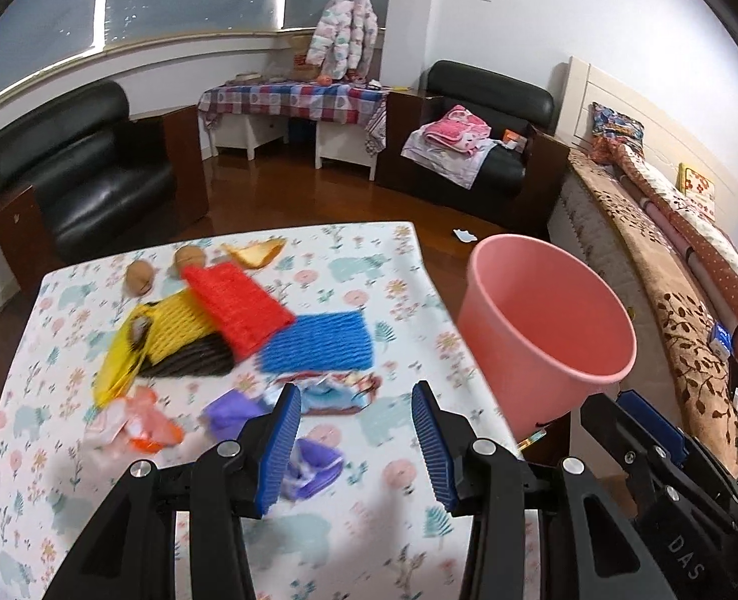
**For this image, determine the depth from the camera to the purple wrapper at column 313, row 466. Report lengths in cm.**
16.1 centimeters

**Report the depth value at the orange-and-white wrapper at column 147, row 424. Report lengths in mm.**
154 millimeters

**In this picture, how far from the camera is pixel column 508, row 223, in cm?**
141.8 centimeters

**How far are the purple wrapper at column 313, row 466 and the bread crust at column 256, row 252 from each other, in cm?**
23.2 centimeters

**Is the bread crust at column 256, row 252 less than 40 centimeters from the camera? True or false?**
True

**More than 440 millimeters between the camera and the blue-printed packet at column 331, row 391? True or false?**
False

